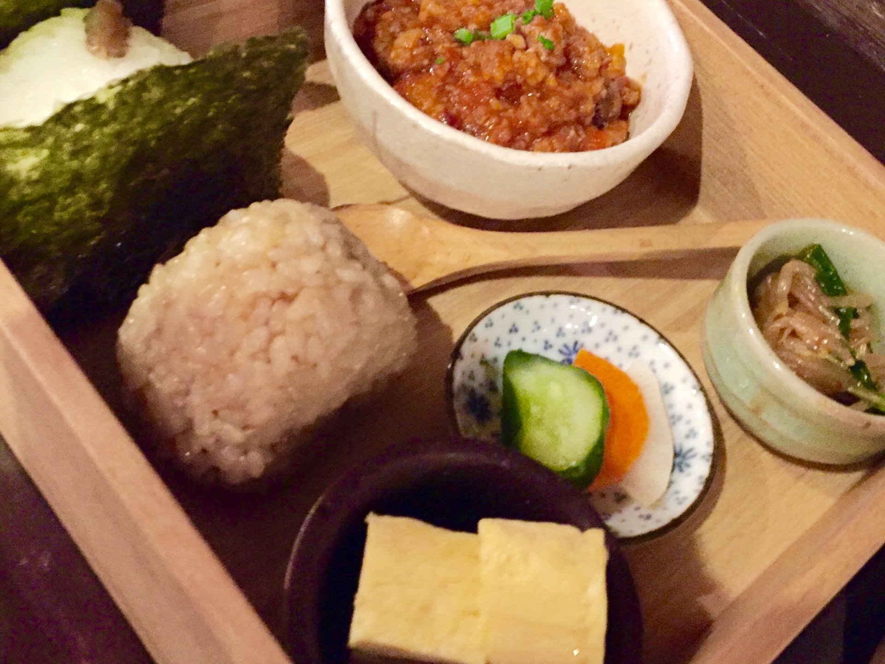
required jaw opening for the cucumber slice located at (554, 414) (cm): 3.2
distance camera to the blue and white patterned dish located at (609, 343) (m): 0.313
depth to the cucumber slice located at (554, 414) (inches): 11.2
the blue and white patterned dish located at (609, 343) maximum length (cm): 8.4
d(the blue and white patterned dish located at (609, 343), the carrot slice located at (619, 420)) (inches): 1.0
